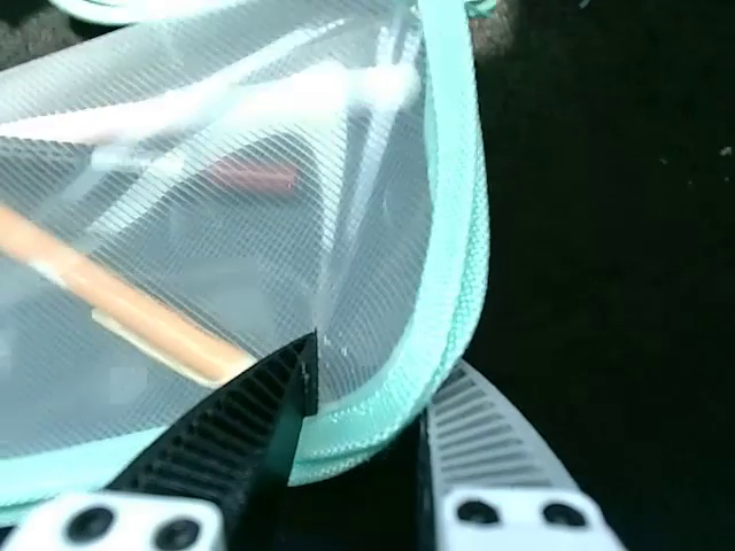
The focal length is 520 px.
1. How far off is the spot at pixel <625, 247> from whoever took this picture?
17.8 cm
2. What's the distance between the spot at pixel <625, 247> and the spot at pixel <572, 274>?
2.0 cm
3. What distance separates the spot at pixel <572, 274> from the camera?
18.0 cm
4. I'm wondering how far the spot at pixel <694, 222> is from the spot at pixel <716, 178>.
1.6 cm
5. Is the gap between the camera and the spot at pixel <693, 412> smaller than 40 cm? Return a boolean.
True
